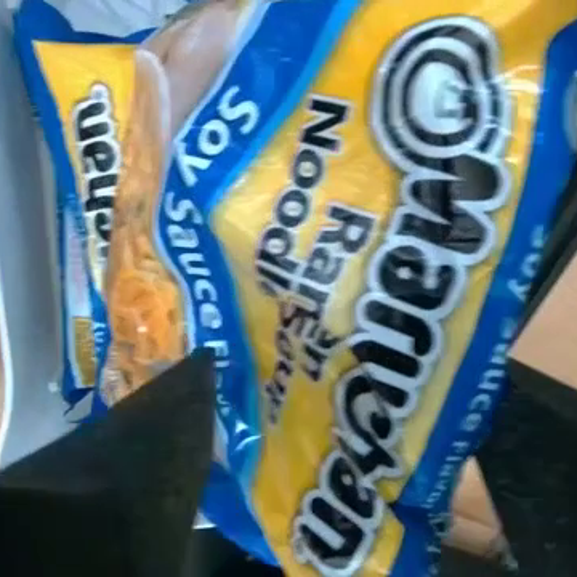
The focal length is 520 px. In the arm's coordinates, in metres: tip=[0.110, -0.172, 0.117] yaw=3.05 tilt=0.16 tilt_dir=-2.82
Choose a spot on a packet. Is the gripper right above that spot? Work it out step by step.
Packet: pixel (327, 239)
Going straight down, the gripper lands at: (339, 378)
Offset right in the image ≈ -0.008 m
Offset up in the image ≈ 0.034 m
Image right, in the arm's axes = (cos(yaw), sin(yaw)) = (cos(3.05), sin(3.05)) = (-0.996, 0.091)
Image up, in the arm's axes = (-sin(yaw), cos(yaw)) = (-0.091, -0.996)
Move = offset right * image right + offset up * image up = -0.008 * (-0.996, 0.091) + 0.034 * (-0.091, -0.996) = (0.005, -0.035) m
New position = tip + move = (0.110, -0.172) + (0.005, -0.035) = (0.115, -0.207) m
Distance to move = sqrt(0.005^2 + (-0.035)^2) = 0.035 m
Lined up (within 0.02 m)? 0.035 >= 0.02, so no
